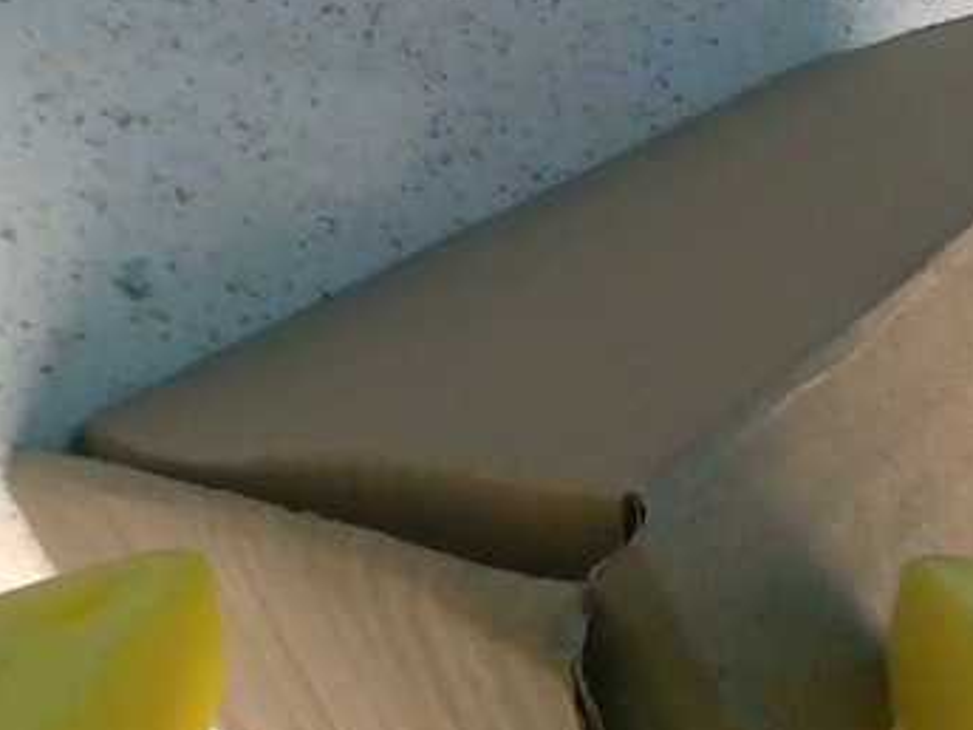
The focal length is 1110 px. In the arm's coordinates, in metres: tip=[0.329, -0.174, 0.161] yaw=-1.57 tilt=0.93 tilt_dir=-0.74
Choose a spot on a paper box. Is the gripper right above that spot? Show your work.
Paper box: pixel (558, 510)
Going straight down, the gripper lands at: (552, 609)
Gap right in the image: about 0.002 m
Gap up in the image: about 0.008 m
Image right, in the arm's axes = (cos(yaw), sin(yaw)) = (cos(-1.57), sin(-1.57)) = (0.001, -1.000)
Image up, in the arm's axes = (-sin(yaw), cos(yaw)) = (1.000, 0.001)
Move = gap right * image right + gap up * image up = 0.002 * (0.001, -1.000) + 0.008 * (1.000, 0.001) = (0.008, -0.002) m
Target = tip + move = (0.329, -0.174) + (0.008, -0.002) = (0.337, -0.176) m
Distance to move = sqrt(0.008^2 + (-0.002)^2) = 0.008 m
Lined up (within 0.02 m)? 0.008 < 0.02, so yes
